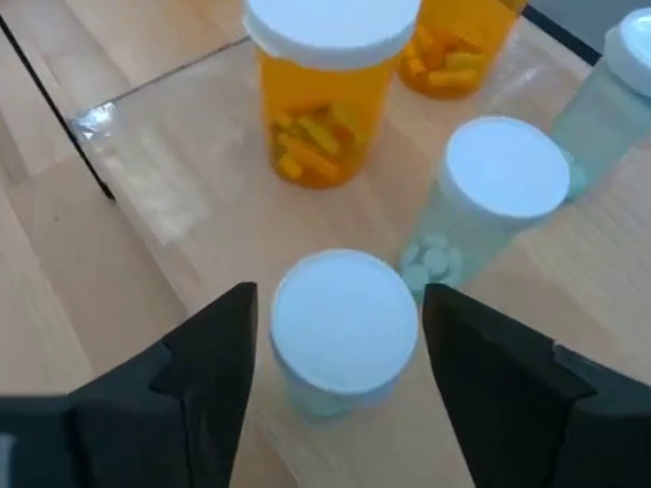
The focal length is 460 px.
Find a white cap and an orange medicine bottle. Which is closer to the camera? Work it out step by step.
White cap: pixel (334, 24), depth ≈ 10.8 cm
Orange medicine bottle: pixel (473, 6), depth ≈ 15.1 cm
Compare the depths: 10.8 < 15.1
Closer to the camera: white cap
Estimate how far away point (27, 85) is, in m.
0.244
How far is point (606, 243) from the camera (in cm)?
15.8
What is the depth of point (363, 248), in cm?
15.5
